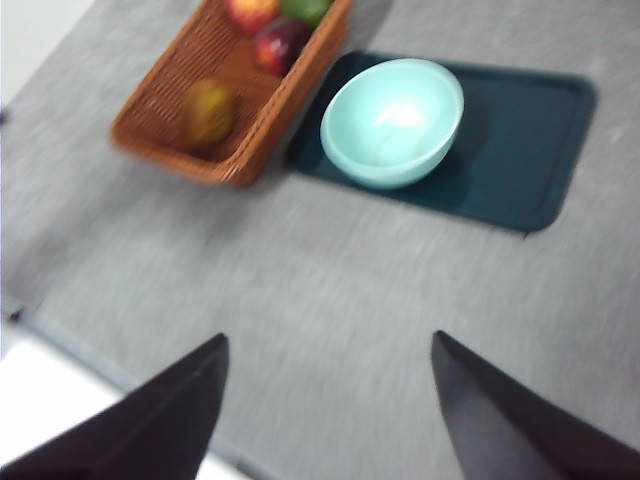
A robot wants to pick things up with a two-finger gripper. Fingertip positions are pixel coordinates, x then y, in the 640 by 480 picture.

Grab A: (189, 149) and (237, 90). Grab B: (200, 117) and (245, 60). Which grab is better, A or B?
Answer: A

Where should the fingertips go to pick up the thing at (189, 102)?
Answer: [[183, 145], [235, 88]]

